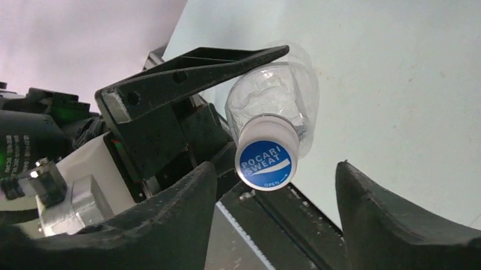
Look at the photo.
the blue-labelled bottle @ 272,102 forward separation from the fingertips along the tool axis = 4.8 cm
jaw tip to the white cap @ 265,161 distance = 0.5 cm
